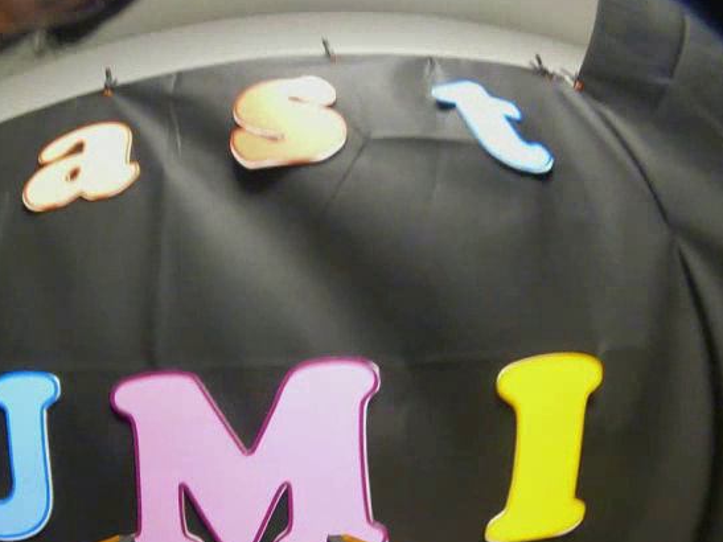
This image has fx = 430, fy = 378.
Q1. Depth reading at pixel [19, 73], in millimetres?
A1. ~1686 millimetres

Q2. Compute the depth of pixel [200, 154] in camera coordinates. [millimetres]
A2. ~684 millimetres

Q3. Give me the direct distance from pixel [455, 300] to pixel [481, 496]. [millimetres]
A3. ~298 millimetres

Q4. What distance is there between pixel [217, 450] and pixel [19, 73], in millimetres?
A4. ~2753 millimetres

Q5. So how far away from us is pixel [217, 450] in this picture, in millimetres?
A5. ~447 millimetres

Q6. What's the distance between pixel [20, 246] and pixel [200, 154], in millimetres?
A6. ~364 millimetres

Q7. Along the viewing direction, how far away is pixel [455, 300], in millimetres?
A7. ~577 millimetres

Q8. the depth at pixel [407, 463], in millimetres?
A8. ~479 millimetres

